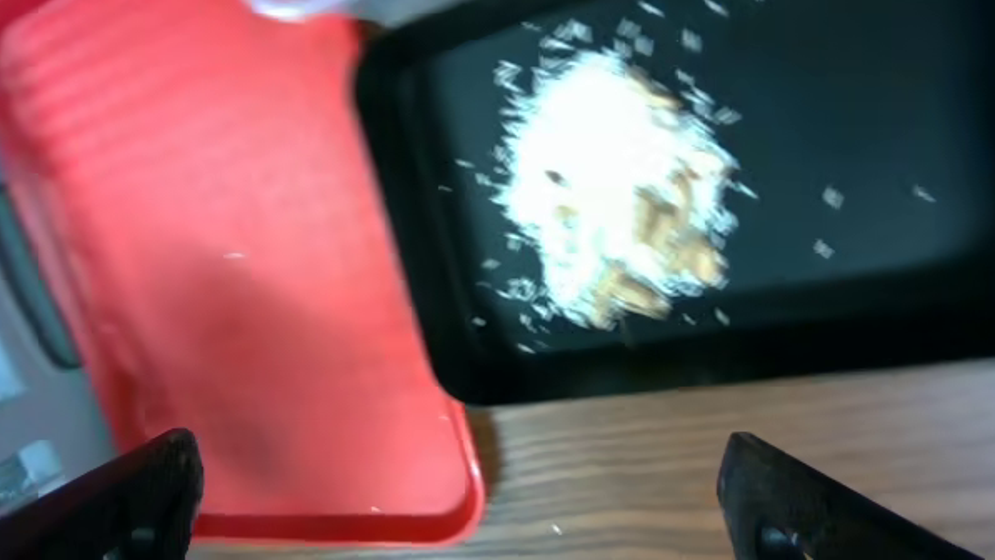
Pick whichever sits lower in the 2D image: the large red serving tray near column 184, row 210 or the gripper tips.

The gripper tips are lower in the 2D image.

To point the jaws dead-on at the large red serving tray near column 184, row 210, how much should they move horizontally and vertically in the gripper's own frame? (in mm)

You'd move 184 millimeters to the left and 48 millimeters down.

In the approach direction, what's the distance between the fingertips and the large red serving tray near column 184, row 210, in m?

Around 0.264 meters forward.

